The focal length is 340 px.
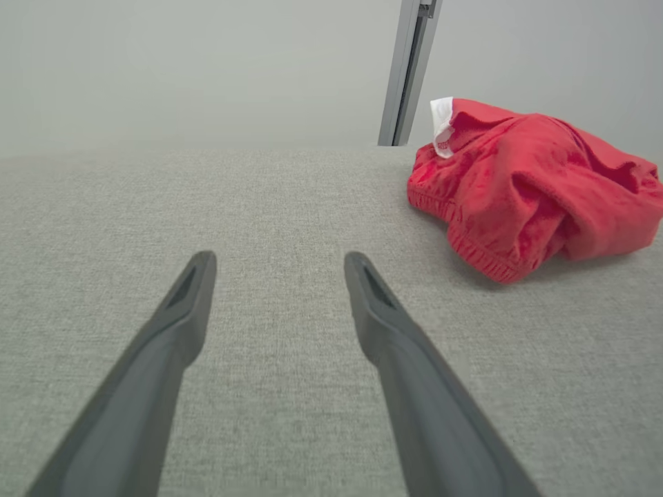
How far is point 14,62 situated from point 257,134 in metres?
0.462

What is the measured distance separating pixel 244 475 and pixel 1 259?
226 mm

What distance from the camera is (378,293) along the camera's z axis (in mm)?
91

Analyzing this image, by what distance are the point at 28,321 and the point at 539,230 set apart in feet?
0.934

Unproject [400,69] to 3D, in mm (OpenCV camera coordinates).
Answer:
(127, -333, 631)

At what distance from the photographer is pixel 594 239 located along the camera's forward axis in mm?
194

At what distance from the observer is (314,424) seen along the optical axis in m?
0.150

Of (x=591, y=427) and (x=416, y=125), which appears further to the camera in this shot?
(x=416, y=125)

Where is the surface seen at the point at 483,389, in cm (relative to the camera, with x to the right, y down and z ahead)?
(7.2, 6.8, 17.2)

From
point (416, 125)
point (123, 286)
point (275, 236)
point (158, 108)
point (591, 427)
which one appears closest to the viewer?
point (591, 427)

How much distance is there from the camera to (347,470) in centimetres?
14.1

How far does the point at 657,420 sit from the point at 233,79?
2.202 feet

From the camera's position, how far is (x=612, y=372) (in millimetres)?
185

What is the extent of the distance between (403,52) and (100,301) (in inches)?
25.00

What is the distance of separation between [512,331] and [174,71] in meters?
0.653

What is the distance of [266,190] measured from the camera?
0.299 m

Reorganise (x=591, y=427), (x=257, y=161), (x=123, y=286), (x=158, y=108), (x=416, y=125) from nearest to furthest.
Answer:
(x=591, y=427)
(x=123, y=286)
(x=257, y=161)
(x=158, y=108)
(x=416, y=125)

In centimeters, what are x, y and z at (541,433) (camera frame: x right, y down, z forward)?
(9.3, 8.2, 16.1)

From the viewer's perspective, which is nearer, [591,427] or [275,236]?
[591,427]

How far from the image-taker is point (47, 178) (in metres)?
0.310

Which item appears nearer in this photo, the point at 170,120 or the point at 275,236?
the point at 275,236

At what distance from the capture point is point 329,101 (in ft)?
2.128

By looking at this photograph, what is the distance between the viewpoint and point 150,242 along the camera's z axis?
230 millimetres
